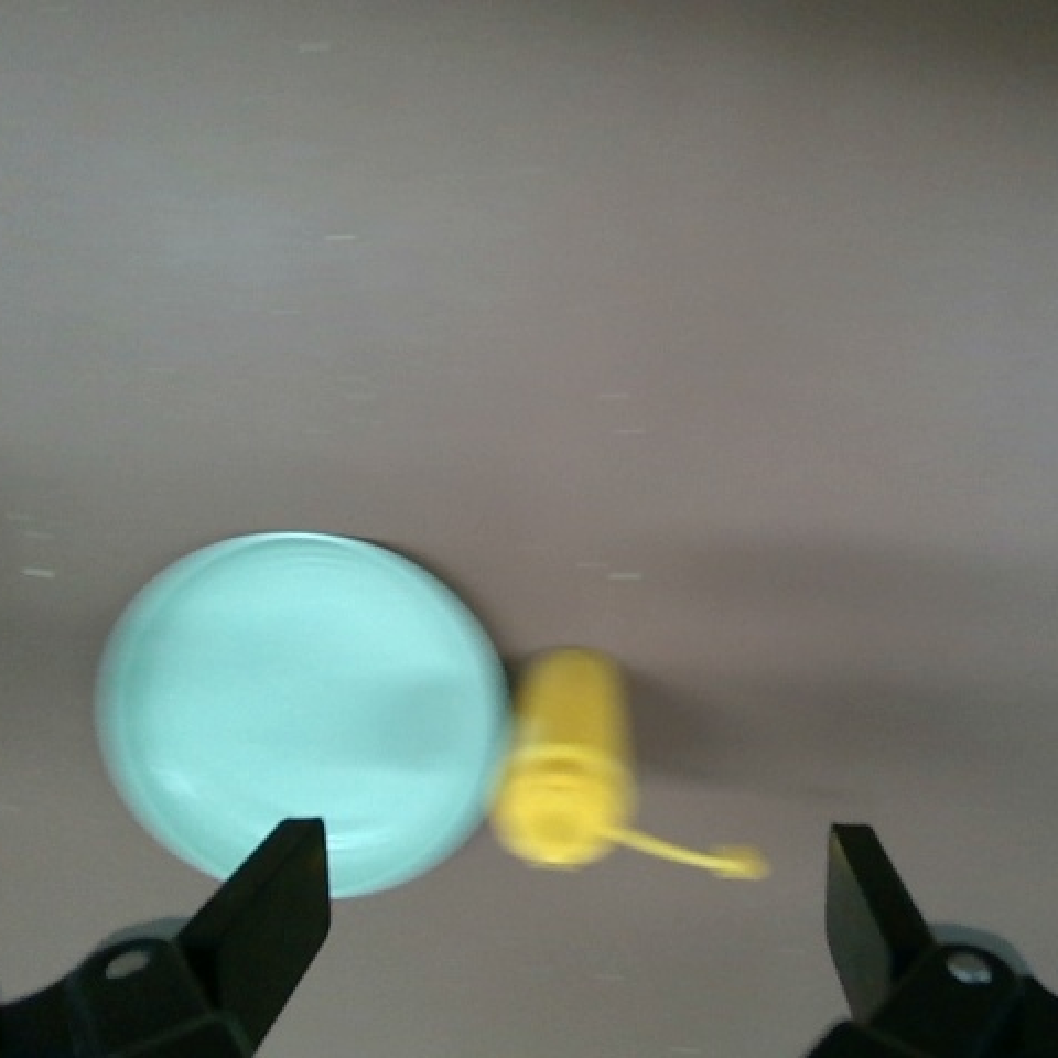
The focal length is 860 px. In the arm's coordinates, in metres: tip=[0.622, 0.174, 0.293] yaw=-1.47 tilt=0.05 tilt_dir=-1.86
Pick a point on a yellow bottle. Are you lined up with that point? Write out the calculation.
Yellow bottle: at (565, 803)
Going straight down, the gripper lands at: (590, 569)
Error right in the picture ≈ -0.010 m
Error up in the picture ≈ -0.060 m
Picture right, in the arm's axes = (cos(yaw), sin(yaw)) = (cos(-1.47), sin(-1.47)) = (0.101, -0.995)
Picture up, in the arm's axes = (-sin(yaw), cos(yaw)) = (0.995, 0.101)
Move = error right × picture right + error up × picture up = -0.010 × (0.101, -0.995) + (-0.060) × (0.995, 0.101) = (-0.061, 0.004) m
New position = tip + move = (0.622, 0.174) + (-0.061, 0.004) = (0.561, 0.178) m
Length of the move = √((-0.061)² + 0.004²) = 0.061 m
Lined up (within 0.02 m)? 0.061 ≥ 0.02, so no
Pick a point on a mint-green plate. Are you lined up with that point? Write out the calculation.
Mint-green plate: at (292, 673)
Going straight down, the gripper lands at: (590, 569)
Error right in the picture ≈ -0.160 m
Error up in the picture ≈ -0.051 m
Picture right, in the arm's axes = (cos(yaw), sin(yaw)) = (cos(-1.47), sin(-1.47)) = (0.101, -0.995)
Picture up, in the arm's axes = (-sin(yaw), cos(yaw)) = (0.995, 0.101)
Move = error right × picture right + error up × picture up = -0.160 × (0.101, -0.995) + (-0.051) × (0.995, 0.101) = (-0.067, 0.154) m
New position = tip + move = (0.622, 0.174) + (-0.067, 0.154) = (0.555, 0.328) m
Length of the move = √((-0.067)² + 0.154²) = 0.168 m
Lined up (within 0.02 m)? 0.168 ≥ 0.02, so no
